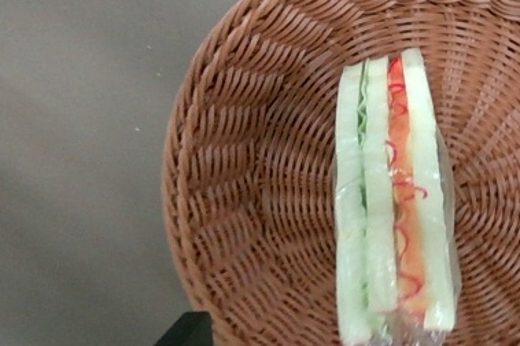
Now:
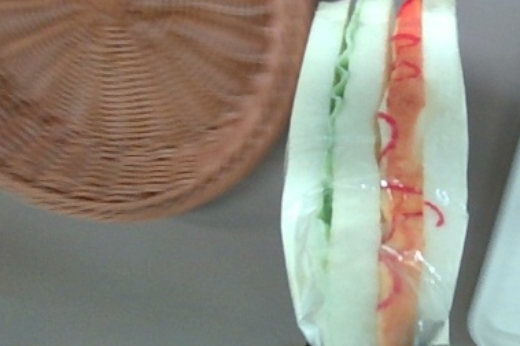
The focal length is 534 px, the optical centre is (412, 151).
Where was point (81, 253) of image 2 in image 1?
out of view
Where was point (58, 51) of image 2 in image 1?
hidden
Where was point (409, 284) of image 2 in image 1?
out of view
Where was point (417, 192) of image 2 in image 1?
out of view
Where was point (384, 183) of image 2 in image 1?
out of view
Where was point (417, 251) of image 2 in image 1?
out of view
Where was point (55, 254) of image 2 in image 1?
out of view
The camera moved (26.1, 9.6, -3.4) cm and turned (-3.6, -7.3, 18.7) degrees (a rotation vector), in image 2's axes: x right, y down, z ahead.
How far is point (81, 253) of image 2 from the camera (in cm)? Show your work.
In image 1: out of view, so can't triangulate
Estimated depth ≈ 43.0 cm
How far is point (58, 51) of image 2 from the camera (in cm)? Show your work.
In image 1: hidden, so can't triangulate
Estimated depth ≈ 37.0 cm
